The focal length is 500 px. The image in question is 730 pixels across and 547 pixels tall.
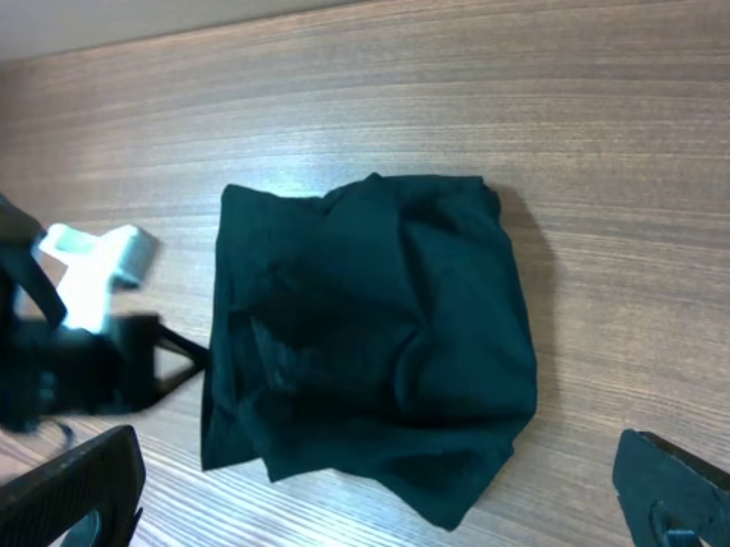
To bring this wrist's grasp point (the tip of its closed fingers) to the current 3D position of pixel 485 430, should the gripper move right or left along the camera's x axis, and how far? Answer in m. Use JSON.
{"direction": "right", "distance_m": 0.085}

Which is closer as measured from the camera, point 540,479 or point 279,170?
point 540,479

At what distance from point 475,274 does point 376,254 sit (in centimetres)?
7.9

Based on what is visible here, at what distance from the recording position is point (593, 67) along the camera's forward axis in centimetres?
39.9

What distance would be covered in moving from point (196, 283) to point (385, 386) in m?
0.283

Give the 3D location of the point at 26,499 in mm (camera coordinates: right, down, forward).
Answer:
(-45, 30, 67)

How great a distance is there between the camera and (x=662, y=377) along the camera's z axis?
347 mm

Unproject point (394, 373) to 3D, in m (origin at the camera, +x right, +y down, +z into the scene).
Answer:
(0.024, 0.079, 0.392)

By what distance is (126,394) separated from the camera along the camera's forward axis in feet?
1.031

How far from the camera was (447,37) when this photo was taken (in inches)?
18.36

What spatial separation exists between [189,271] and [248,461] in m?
0.233

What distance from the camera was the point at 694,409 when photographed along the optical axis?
0.336 metres

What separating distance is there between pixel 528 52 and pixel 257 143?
300 mm

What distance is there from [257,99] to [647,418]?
0.500 metres

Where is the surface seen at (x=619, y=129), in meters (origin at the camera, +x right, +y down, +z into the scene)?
(0.205, -0.115, 0.384)

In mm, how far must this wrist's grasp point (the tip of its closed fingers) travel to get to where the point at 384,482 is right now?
307

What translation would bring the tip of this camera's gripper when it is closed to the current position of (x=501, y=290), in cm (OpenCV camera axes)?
(9.8, -2.2, 27.0)

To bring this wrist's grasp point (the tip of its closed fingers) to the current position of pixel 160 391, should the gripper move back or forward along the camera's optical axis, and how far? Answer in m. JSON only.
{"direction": "forward", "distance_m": 0.240}

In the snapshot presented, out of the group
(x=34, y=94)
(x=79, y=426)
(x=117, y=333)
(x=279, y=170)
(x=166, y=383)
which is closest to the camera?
(x=117, y=333)

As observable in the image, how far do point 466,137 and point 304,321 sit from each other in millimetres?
219

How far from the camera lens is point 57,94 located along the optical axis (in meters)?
0.762

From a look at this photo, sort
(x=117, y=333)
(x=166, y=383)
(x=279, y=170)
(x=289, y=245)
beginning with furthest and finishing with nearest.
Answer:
1. (x=279, y=170)
2. (x=289, y=245)
3. (x=166, y=383)
4. (x=117, y=333)

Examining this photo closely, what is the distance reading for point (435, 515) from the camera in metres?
0.364

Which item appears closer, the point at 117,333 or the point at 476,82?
the point at 117,333

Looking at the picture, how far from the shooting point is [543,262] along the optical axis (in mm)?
398

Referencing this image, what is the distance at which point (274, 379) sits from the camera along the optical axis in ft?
1.440

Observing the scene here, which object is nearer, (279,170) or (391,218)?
(391,218)
